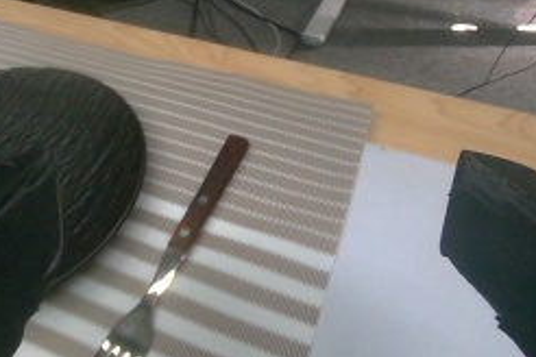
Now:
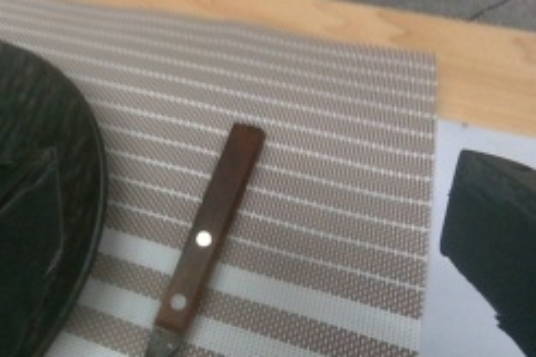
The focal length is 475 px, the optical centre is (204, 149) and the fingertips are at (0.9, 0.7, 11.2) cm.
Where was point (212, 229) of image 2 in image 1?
[210, 195]
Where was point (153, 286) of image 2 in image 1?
[168, 226]
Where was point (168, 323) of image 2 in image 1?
[177, 243]
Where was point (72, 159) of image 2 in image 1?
[124, 147]
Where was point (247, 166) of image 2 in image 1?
[236, 161]
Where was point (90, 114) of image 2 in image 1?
[137, 121]
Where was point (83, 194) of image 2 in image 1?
[131, 168]
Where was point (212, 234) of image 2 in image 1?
[209, 197]
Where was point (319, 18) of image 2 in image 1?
[298, 76]
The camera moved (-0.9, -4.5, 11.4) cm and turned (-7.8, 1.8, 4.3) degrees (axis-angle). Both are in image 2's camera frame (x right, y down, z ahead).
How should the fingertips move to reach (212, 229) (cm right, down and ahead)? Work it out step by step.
Match in image 1: (210, 195)
Lens distortion: small
With the camera's turn undone = (210, 195) rotated by (7.8, -1.8, -4.3) degrees = (196, 130)
Shift in y = 130 - 229 = -99 px
Pixels from centre = 130 - 149 = -19 px
Depth = (focal length * move down - pixels from centre * move ahead) / shift = (475 * (-4.5) - (-19) * 11.4) / (-99) = (-2137.5 - (-216.6)) / (-99) = -1920.9 / (-99) = 19.4 cm
Right of the camera = (x - centre x) * depth / focal length = (212 - 204) * 19.4 / 475 = 0.3 cm
Down from the camera = (y - centre y) * depth / focal length = (229 - 149) * 19.4 / 475 = 3.3 cm
Offset = (right, down, depth) - fingertips = (0.3, 3.3, 19.4) - (0.9, 0.7, 11.2) = (-0.6, 2.6, 8.2) cm
Would the fingertips close on that exact spot? no
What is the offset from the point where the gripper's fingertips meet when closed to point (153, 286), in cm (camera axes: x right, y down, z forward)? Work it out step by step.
Match in image 1: (168, 226)
Lens distortion: small
With the camera's turn undone = (168, 226) rotated by (7.8, -1.8, -4.3) degrees = (157, 164)
Shift in y = 164 - 286 = -122 px
Pixels from centre = 164 - 149 = 15 px
Depth = (focal length * move down - pixels from centre * move ahead) / shift = (475 * (-4.5) - 15 * 11.4) / (-122) = (-2137.5 - 171) / (-122) = -2308.5 / (-122) = 18.9 cm
Right of the camera = (x - centre x) * depth / focal length = (153 - 204) * 18.9 / 475 = -2.0 cm
Down from the camera = (y - centre y) * depth / focal length = (286 - 149) * 18.9 / 475 = 5.5 cm
Offset = (right, down, depth) - fingertips = (-2.0, 5.5, 18.9) - (0.9, 0.7, 11.2) = (-2.9, 4.8, 7.7) cm
Would the fingertips close on that exact spot? no
